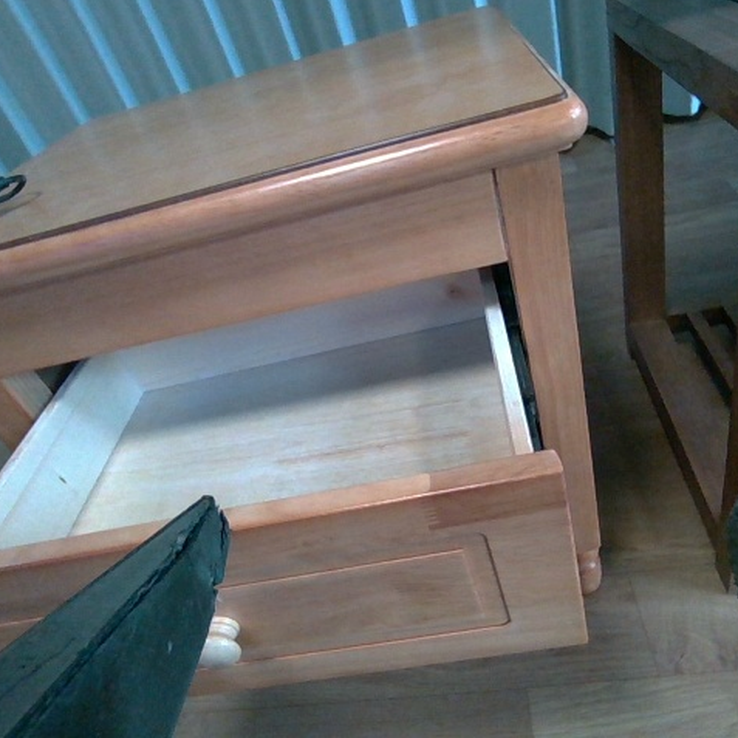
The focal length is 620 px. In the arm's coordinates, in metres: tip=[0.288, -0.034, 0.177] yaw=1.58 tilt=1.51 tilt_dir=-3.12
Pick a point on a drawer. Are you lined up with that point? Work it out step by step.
Drawer: at (355, 429)
Going straight down, the gripper lands: below the picture
Offset right in the picture ≈ -0.108 m
Offset up in the picture ≈ 0.296 m
Picture right, in the arm's axes = (cos(yaw), sin(yaw)) = (cos(1.58), sin(1.58)) = (-0.009, 1.000)
Picture up, in the arm's axes = (-sin(yaw), cos(yaw)) = (-1.000, -0.009)
Move = offset right × picture right + offset up × picture up = -0.108 × (-0.009, 1.000) + 0.296 × (-1.000, -0.009) = (-0.295, -0.111) m
New position = tip + move = (0.288, -0.034) + (-0.295, -0.111) = (-0.007, -0.145) m
Distance to move = √((-0.295)² + (-0.111)²) = 0.315 m
Lined up (within 0.02 m)? 0.315 ≥ 0.02, so no
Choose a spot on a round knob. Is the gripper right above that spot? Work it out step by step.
Round knob: at (220, 652)
Going straight down, the gripper lands: below the picture
Offset right in the picture ≈ -0.155 m
Offset up in the picture ≈ 0.105 m
Picture right, in the arm's axes = (cos(yaw), sin(yaw)) = (cos(1.58), sin(1.58)) = (-0.009, 1.000)
Picture up, in the arm's axes = (-sin(yaw), cos(yaw)) = (-1.000, -0.009)
Move = offset right × picture right + offset up × picture up = -0.155 × (-0.009, 1.000) + 0.105 × (-1.000, -0.009) = (-0.104, -0.156) m
New position = tip + move = (0.288, -0.034) + (-0.104, -0.156) = (0.184, -0.190) m
Distance to move = √((-0.104)² + (-0.156)²) = 0.187 m
Lined up (within 0.02 m)? 0.187 ≥ 0.02, so no
